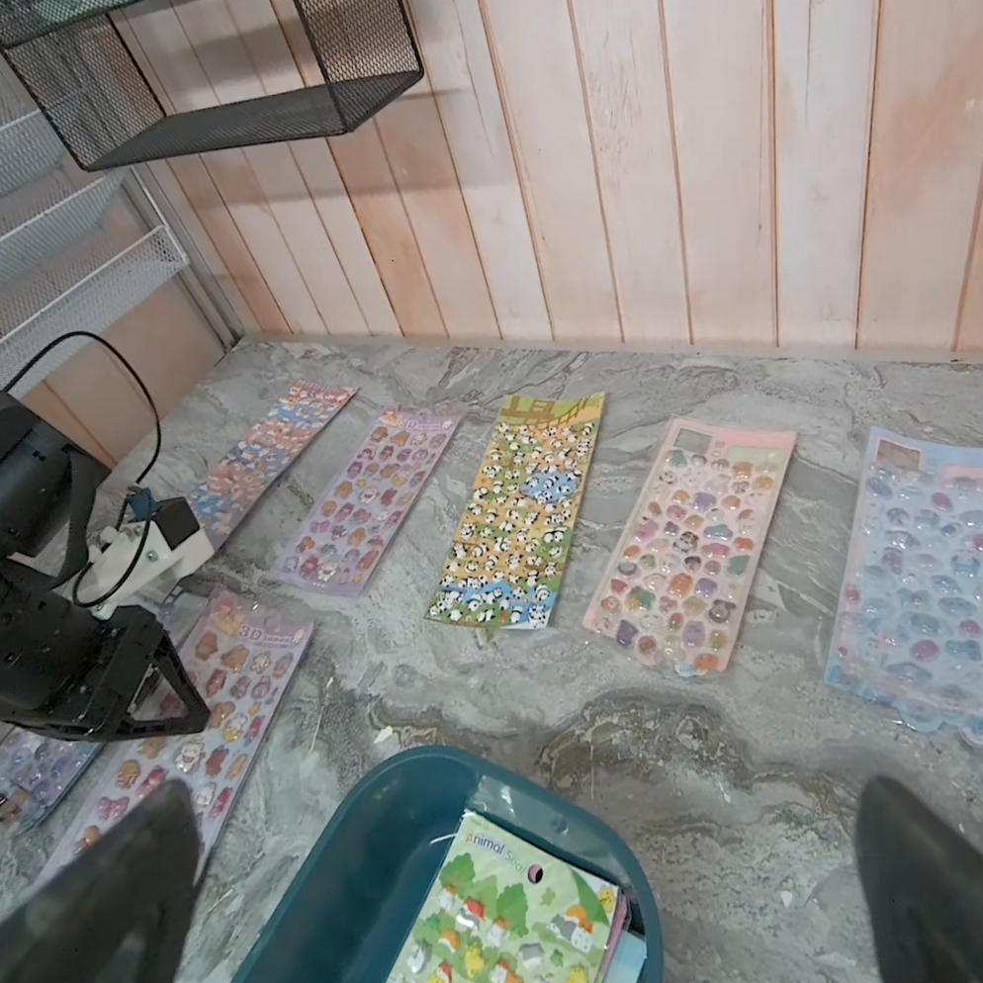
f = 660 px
Suppose you drive the end effector forward by 6 inches. Would you still come up short of the green sticker sheet seen at (500,586)? Answer: yes
What's the forward offset of the green Animal Seal sheet seen at (513,933) from the fingertips along the tool axis (inches)? Answer in a sentence. Answer: Depth-wise, along the approach, the green Animal Seal sheet seen at (513,933) lies in front of the fingers by 4.9 inches.
If the gripper were to line up with the green sticker sheet seen at (500,586), would it shift left or right? Answer in a sentence. Answer: Compared with the jaws, the green sticker sheet seen at (500,586) is off to the left.
Estimate the left/right move needed to align the gripper with the green Animal Seal sheet seen at (513,933). Measure in inches. Answer in a sentence. Answer: The left/right gap between the gripper fingers and the green Animal Seal sheet seen at (513,933) measures 0.4 inches left.
camera image wise should i go up or down to be aiming at the green Animal Seal sheet seen at (513,933)
Answer in a sentence. Answer: From the wrist cam's viewpoint, getting the tool on the green Animal Seal sheet seen at (513,933) means going down.
